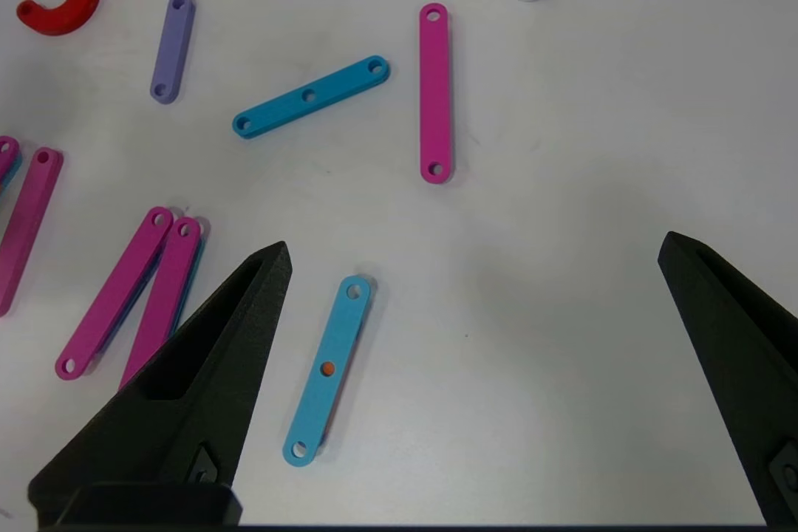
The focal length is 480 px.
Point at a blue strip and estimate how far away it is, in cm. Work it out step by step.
Position in the image: (355, 294)
Edge pixels: (295, 465), (361, 277)
Span in the image = √((361 - 295)² + (465 - 277)²) = 199 px
Real span ≈ 11.9 cm
Distance from the camera = focal length × real span / span in the image = 480 × 11.9 / 199 = 28.7 cm
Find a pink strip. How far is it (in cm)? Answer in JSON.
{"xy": [23, 227], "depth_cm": 34.3}
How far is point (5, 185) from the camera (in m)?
0.36
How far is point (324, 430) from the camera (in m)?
0.30
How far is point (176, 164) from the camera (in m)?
0.35
